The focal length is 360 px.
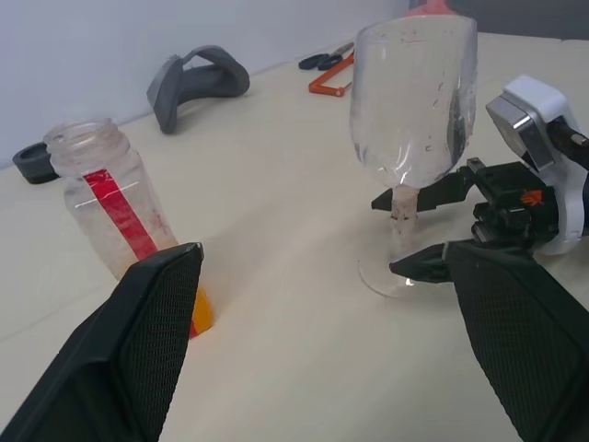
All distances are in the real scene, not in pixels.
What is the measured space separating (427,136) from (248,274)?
7.08 inches

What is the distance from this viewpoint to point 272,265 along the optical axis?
1.007ft

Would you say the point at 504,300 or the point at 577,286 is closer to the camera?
the point at 504,300

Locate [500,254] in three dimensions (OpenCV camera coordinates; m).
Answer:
(0.048, 0.007, 0.083)

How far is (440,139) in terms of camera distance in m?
0.189

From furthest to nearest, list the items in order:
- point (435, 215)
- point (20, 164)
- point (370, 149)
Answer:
1. point (20, 164)
2. point (435, 215)
3. point (370, 149)

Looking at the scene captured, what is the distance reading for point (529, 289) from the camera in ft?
0.225

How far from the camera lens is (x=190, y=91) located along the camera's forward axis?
1.927 ft

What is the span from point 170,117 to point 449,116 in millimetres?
439

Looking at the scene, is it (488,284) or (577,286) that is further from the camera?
(577,286)

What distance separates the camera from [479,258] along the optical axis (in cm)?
8.5

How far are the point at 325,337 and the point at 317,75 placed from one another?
0.535 meters

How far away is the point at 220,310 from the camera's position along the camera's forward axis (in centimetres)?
27.8

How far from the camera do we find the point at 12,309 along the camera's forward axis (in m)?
0.313

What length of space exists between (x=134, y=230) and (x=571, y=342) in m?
0.199

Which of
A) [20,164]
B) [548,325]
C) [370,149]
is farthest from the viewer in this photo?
[20,164]

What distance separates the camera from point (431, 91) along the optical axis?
0.179m

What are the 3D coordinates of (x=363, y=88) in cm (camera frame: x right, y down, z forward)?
(3.7, -7.4, 19.6)

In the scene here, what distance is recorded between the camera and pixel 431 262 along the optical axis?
234 mm

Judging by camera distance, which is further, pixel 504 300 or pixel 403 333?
pixel 403 333

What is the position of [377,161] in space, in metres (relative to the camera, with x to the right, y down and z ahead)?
(0.047, -0.037, 0.207)

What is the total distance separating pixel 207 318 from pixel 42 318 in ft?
0.501

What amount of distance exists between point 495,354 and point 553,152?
0.164 m
